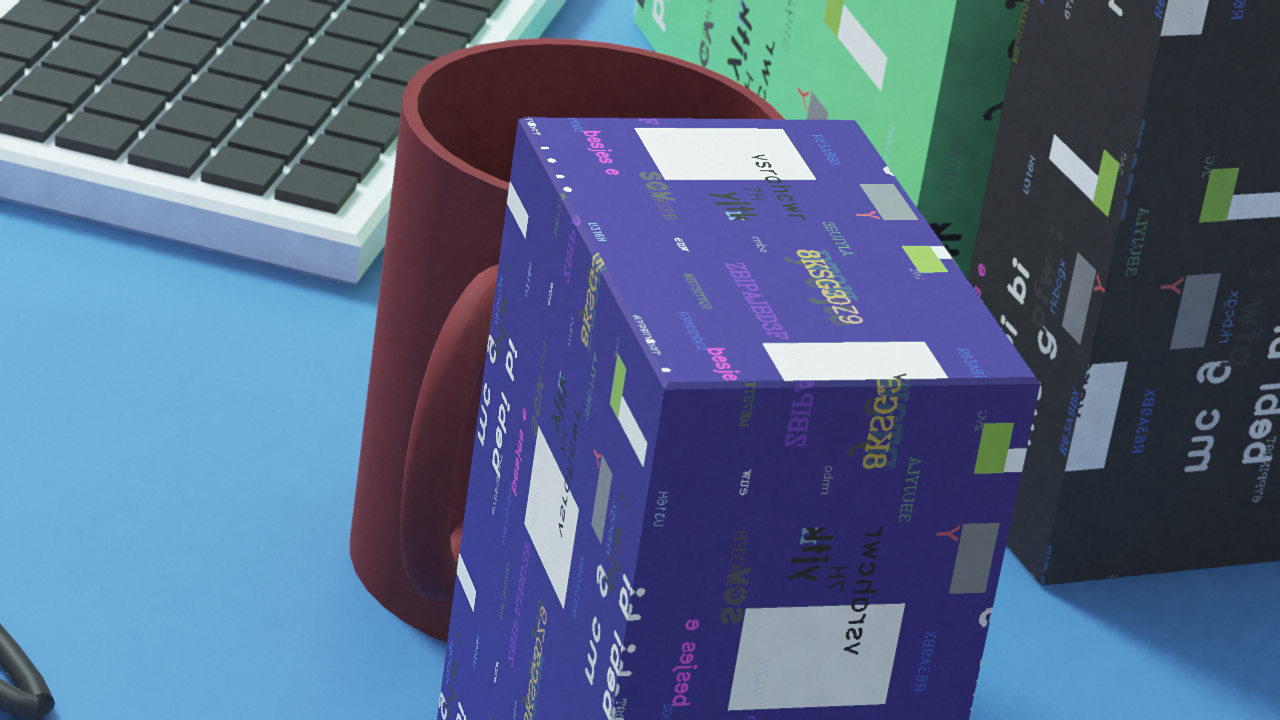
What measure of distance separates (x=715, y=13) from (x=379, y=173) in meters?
0.12

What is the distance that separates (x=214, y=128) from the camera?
3.223ft

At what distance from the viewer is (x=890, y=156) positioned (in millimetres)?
944

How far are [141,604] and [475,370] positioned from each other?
0.10m

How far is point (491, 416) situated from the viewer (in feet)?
2.23

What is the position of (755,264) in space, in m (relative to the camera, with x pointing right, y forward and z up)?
(0.018, 0.624, 0.015)

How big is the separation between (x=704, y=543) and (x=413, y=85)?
0.23 meters

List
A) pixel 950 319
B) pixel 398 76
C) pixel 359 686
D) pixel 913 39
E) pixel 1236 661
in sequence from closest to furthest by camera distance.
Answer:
1. pixel 950 319
2. pixel 359 686
3. pixel 1236 661
4. pixel 913 39
5. pixel 398 76

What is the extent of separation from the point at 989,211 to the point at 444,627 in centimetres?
16.2

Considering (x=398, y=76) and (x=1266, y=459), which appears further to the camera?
(x=398, y=76)

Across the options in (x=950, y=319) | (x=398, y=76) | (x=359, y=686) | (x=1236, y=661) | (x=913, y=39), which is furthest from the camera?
(x=398, y=76)

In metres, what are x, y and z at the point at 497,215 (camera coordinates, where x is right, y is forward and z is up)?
(-0.028, 0.776, 0.028)

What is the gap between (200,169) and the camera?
3.176 ft

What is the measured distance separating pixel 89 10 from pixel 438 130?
9.48 inches

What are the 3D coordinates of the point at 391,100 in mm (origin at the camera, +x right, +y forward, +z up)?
(-64, 1011, 67)

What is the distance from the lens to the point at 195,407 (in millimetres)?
894

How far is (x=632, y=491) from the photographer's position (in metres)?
0.60

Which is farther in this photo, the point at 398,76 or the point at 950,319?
the point at 398,76

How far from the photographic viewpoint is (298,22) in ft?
3.43

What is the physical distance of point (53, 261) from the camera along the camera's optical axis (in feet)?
3.10

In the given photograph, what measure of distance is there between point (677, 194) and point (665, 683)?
0.08m

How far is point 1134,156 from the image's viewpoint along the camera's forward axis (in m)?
0.82

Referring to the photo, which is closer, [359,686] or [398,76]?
[359,686]
